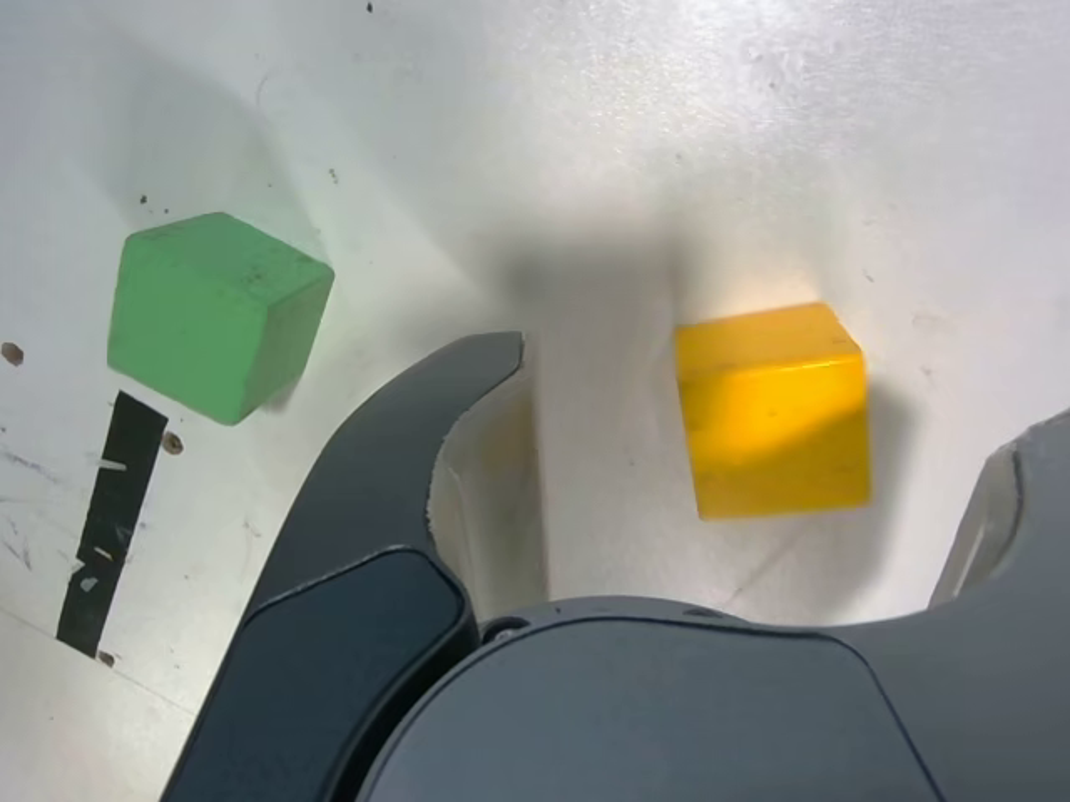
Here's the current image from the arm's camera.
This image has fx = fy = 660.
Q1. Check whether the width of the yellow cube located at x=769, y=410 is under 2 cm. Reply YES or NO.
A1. NO

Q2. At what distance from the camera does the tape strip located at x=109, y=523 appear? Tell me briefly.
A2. I'd say 26.1 cm.

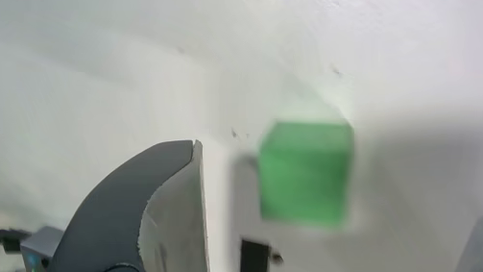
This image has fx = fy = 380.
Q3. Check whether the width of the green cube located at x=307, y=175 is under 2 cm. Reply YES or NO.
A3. NO

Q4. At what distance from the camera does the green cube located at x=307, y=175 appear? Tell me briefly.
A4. I'd say 17.1 cm.

